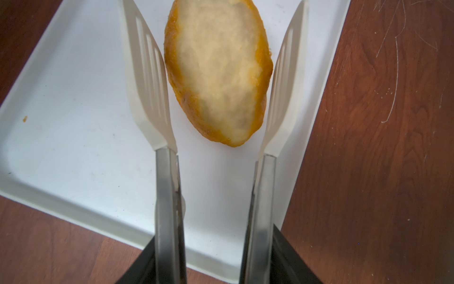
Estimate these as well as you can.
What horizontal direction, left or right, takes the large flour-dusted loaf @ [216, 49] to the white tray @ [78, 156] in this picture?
left
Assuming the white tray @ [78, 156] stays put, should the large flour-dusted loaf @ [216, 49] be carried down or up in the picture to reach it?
down
